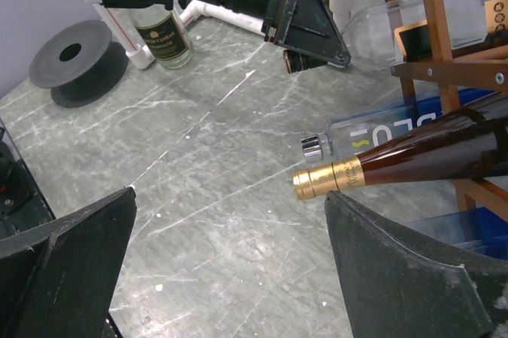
If the photo were cut vertically halfway between the brown bottle at x=457, y=148 and the gold cap at x=337, y=176, would the gold cap at x=337, y=176 be on the right or left piece?
=> left
Would choosing the brown bottle at x=457, y=148 be an error if the request was for whichever of the brown bottle at x=457, y=148 and the gold cap at x=337, y=176 is further right in the image?
=> no
